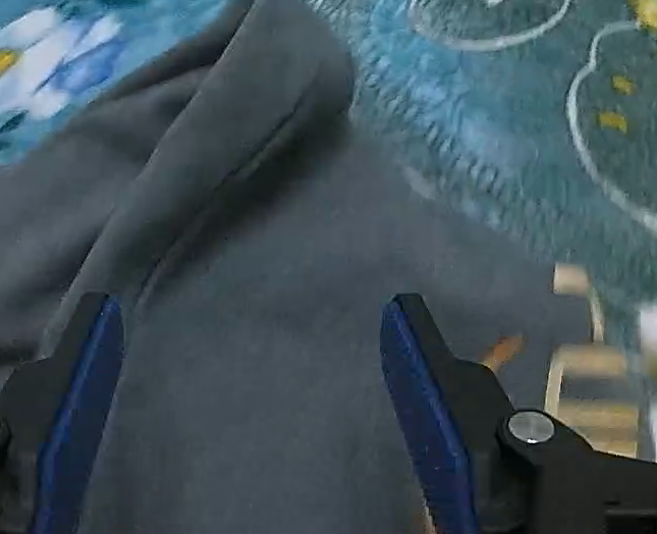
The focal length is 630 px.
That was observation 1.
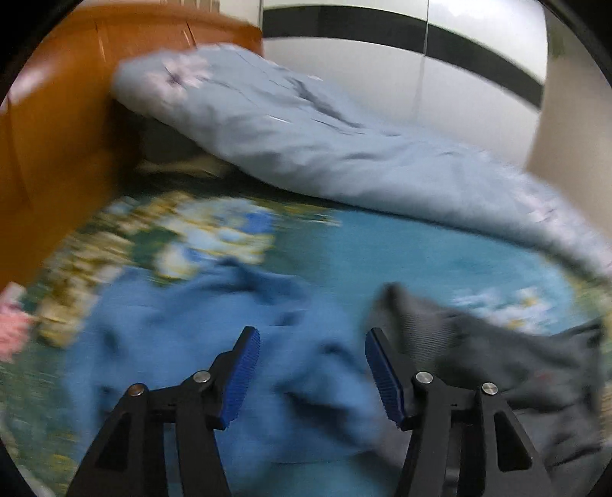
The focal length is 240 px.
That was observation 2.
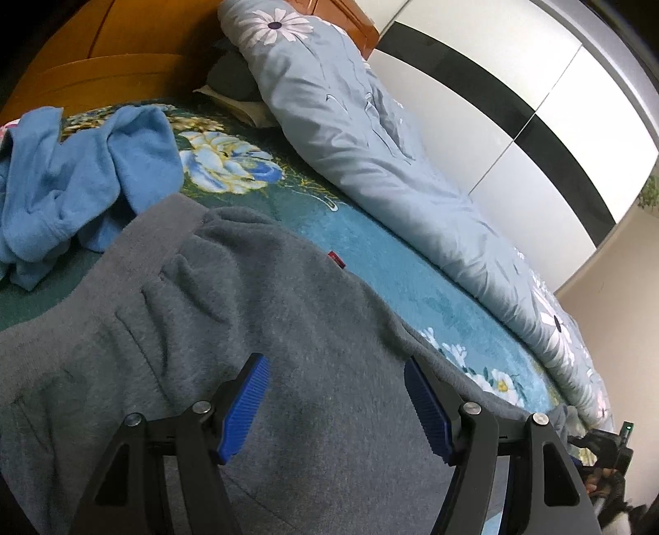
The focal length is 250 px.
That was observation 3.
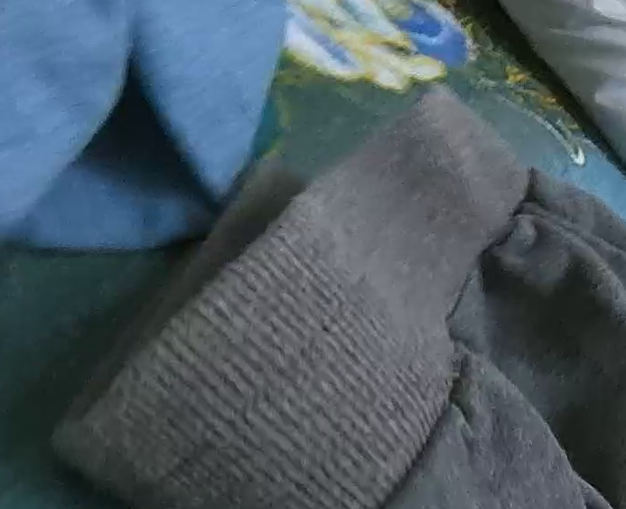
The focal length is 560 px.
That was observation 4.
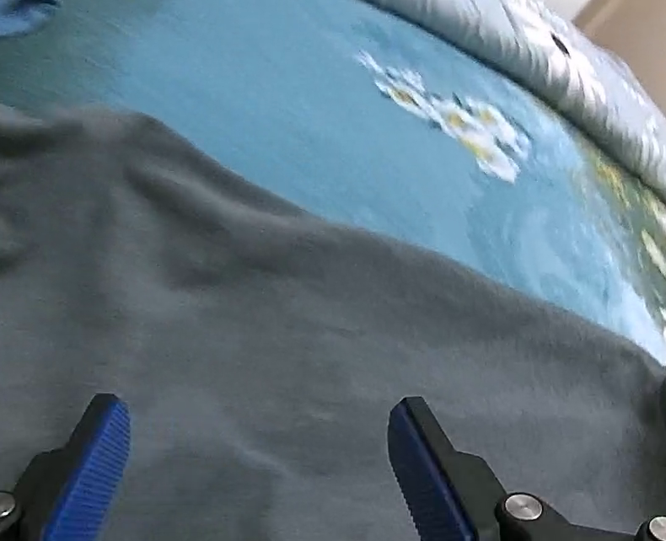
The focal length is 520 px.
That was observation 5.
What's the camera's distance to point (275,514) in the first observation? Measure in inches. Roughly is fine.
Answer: 6
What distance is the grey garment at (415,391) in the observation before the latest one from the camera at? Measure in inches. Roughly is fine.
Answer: 4
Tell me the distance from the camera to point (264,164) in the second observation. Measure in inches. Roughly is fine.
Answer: 14
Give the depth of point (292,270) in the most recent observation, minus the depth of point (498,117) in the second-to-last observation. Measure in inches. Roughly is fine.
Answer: -3
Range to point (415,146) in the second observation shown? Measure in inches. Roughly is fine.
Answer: 19
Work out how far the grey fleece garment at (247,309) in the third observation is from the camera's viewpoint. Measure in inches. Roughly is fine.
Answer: 6
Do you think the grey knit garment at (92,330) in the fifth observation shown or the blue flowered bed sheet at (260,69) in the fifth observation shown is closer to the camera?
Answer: grey knit garment
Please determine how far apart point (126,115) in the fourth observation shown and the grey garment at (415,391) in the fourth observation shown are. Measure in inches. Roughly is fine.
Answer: 4
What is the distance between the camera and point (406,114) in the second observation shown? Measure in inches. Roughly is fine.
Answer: 47
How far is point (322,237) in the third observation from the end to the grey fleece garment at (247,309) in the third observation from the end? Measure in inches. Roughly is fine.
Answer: 7
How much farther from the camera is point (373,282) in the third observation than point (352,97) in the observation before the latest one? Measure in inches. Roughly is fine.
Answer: 2
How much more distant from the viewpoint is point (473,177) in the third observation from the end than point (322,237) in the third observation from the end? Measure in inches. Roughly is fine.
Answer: 39
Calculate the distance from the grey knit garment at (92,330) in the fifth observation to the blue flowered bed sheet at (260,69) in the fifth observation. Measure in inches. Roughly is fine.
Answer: 11
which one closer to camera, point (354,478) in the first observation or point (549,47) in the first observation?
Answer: point (354,478) in the first observation
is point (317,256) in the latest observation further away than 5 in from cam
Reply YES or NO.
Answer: YES
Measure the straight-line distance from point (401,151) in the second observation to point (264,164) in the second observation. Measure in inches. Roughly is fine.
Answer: 12
